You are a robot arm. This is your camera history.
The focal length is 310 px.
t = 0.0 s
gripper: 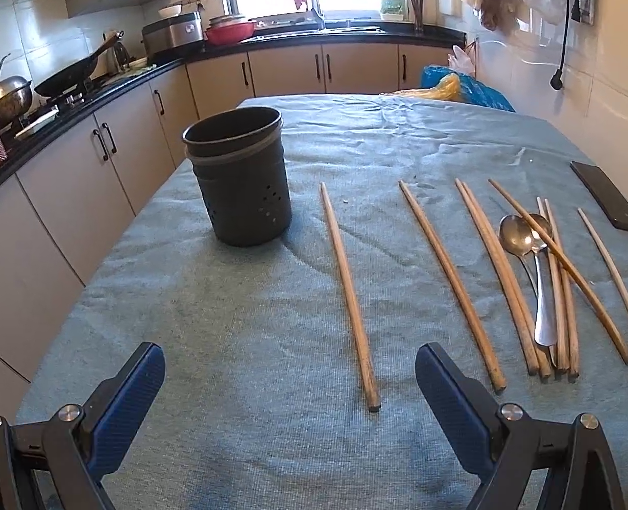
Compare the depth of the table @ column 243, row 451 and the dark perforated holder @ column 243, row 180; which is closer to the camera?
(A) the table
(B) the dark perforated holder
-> (A)
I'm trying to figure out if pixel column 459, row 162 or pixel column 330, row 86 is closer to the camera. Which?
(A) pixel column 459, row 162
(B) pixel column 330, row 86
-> (A)
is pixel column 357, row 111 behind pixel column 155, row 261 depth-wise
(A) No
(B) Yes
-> (B)
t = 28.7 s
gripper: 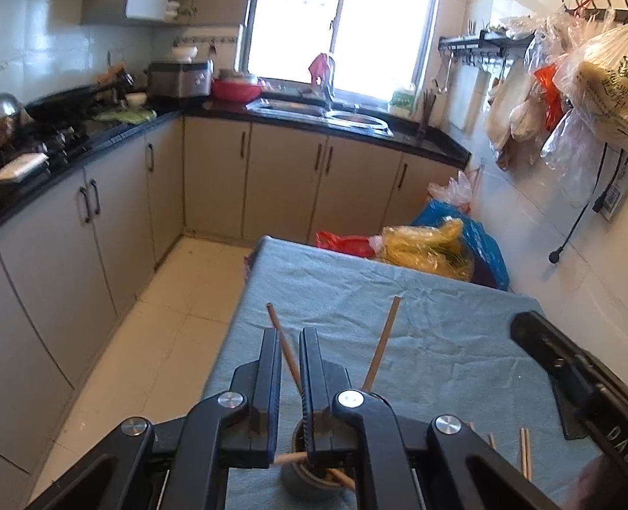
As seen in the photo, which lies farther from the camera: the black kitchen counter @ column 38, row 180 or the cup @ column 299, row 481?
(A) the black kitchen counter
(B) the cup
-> (A)
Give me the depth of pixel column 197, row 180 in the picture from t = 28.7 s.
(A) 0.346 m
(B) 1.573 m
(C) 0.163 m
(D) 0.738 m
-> (B)
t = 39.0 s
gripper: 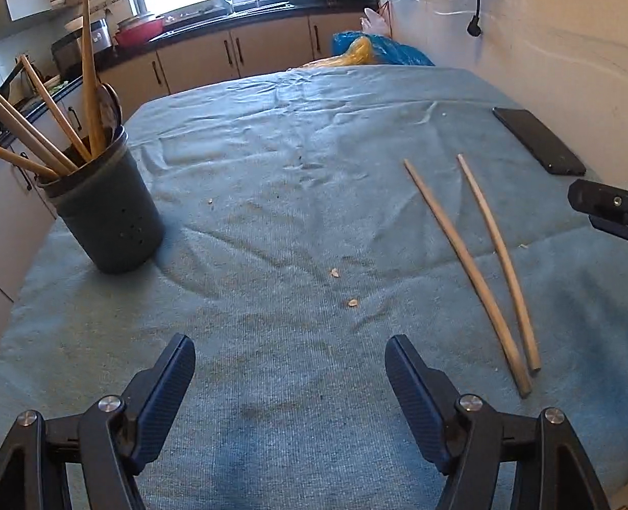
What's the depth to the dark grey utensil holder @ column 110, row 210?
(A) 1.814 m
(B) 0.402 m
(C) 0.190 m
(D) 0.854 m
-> (C)
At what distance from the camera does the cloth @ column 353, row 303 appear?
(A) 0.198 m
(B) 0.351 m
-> (A)
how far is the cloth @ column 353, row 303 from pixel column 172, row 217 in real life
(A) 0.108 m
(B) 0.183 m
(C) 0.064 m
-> (B)
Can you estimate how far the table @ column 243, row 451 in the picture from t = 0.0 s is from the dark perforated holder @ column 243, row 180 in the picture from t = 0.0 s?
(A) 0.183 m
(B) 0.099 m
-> (A)
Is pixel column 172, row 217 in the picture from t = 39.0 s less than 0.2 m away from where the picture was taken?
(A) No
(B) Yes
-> (A)
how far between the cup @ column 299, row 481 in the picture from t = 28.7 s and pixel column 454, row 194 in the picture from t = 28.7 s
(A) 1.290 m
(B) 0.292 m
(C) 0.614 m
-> (A)
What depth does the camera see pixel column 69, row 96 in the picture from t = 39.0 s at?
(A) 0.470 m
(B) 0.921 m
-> (B)
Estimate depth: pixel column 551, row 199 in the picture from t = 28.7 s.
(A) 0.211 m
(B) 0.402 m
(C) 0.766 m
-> (C)
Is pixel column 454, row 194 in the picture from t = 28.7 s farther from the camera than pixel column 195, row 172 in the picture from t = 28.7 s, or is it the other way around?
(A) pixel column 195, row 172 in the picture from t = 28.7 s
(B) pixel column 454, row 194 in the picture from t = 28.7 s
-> (A)
